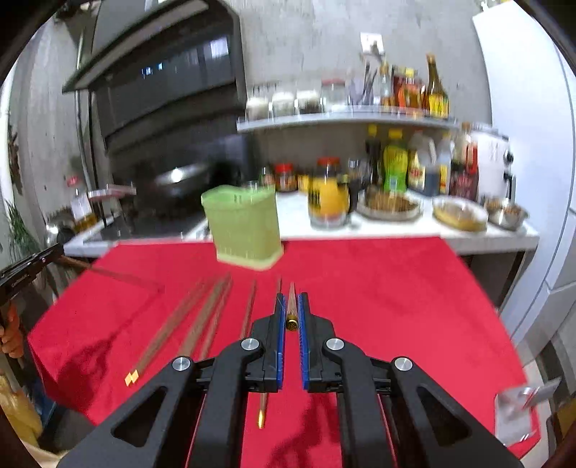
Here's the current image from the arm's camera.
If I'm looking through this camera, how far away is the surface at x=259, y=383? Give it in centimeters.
roughly 5.8 cm
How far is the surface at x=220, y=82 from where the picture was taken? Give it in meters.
roughly 0.665 m
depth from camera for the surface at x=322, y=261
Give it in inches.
roughly 16.7 in
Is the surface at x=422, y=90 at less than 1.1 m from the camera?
yes
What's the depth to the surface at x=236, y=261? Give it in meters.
roughly 0.450 m
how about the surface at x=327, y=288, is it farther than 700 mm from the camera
no
